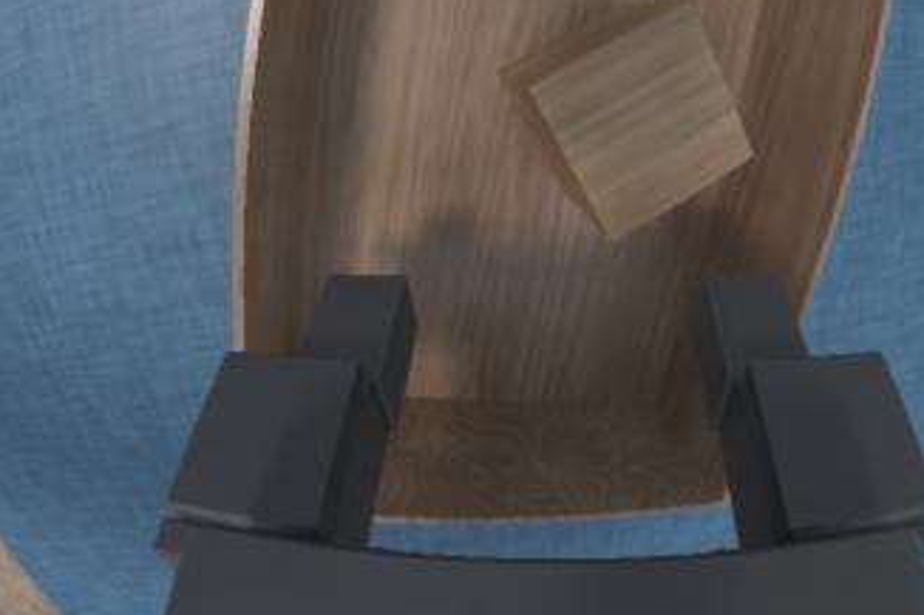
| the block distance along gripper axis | 3.6cm. |
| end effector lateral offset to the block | 1.6cm to the right. |
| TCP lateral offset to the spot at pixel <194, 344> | 11.0cm to the left. |
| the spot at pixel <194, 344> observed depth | 16.2cm. |
